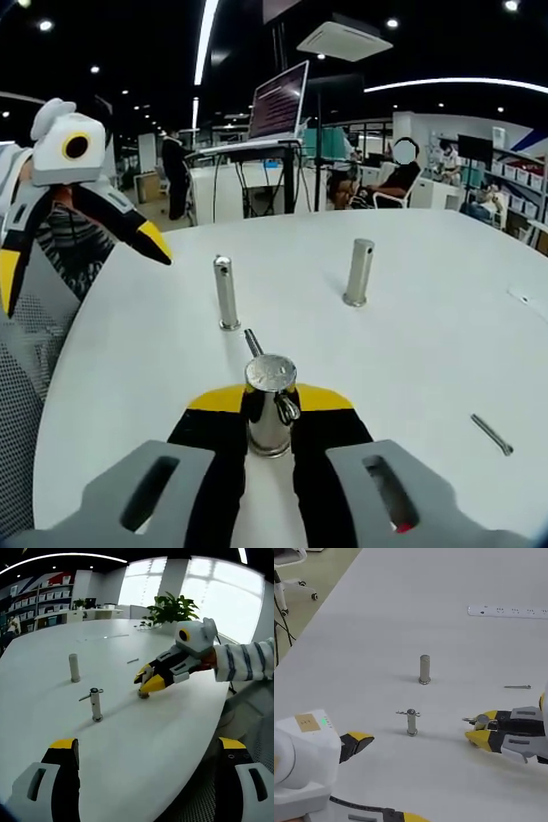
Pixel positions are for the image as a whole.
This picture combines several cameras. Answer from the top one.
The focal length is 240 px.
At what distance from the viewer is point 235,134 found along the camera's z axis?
5087mm

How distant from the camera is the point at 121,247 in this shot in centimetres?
39.8

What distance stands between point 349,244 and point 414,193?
312.1 cm

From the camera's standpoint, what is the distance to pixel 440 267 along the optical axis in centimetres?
31.2

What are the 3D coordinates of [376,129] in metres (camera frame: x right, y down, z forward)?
(2.554, -3.485, 4.723)

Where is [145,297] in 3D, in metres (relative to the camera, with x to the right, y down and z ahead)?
(-0.145, 0.026, 0.245)

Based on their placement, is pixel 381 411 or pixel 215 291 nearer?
pixel 381 411

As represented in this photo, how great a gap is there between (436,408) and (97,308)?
33.8 centimetres

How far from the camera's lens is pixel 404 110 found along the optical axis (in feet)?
13.549

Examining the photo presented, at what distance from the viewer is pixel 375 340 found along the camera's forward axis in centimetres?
18.9

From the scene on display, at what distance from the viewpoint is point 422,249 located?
375 mm

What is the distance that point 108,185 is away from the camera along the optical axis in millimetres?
200

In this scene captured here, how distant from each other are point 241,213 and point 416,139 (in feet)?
16.280

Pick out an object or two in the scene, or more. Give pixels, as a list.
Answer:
- cotter pin [253, 340]

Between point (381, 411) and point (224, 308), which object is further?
point (224, 308)

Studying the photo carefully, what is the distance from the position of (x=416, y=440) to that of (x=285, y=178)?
796 millimetres

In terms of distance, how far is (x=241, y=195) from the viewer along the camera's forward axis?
1915 mm
